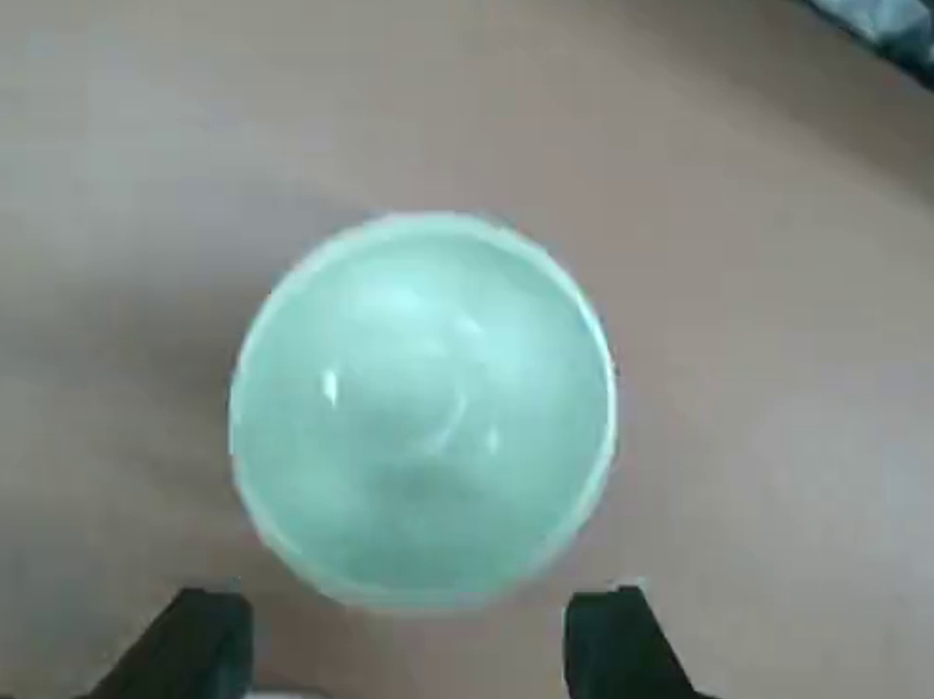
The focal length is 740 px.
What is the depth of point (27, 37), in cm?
23.3
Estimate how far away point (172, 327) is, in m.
0.26
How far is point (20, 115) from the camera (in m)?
0.23
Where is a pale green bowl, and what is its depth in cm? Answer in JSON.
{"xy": [423, 405], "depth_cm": 26.8}
